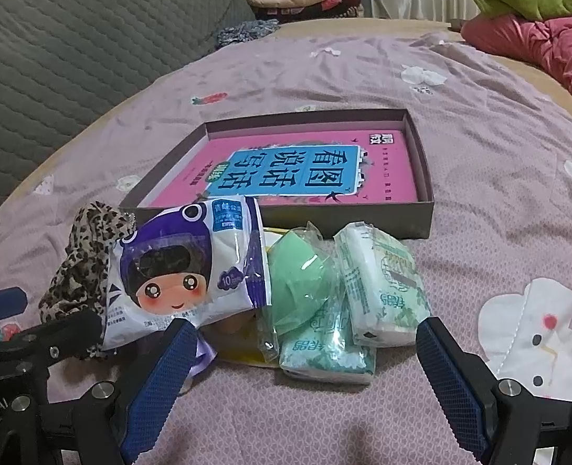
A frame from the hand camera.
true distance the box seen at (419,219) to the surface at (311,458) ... 187 mm.
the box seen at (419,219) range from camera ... 238 mm.
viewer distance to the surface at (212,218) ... 194 mm.
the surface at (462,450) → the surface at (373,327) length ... 88 mm.
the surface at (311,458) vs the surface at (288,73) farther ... The surface at (288,73).
